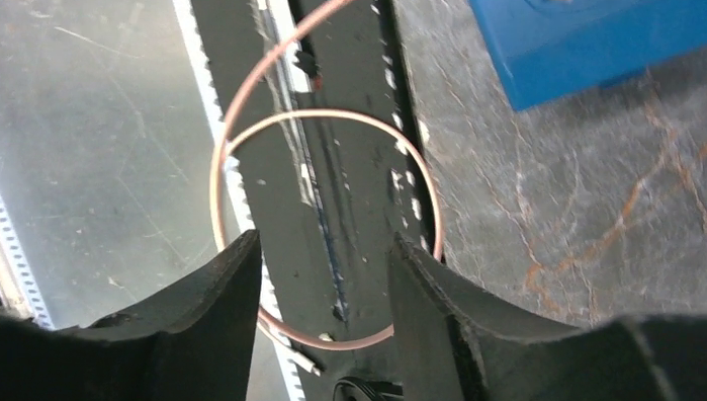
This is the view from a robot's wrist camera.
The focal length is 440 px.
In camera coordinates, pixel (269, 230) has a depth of 277 mm.
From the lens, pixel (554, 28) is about 124 mm away.
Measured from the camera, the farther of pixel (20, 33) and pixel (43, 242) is pixel (43, 242).
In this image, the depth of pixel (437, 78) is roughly 202 mm.
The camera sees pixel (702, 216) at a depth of 175 mm.
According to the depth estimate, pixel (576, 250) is 200 mm from the camera.
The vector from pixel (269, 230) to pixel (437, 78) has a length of 141 mm.
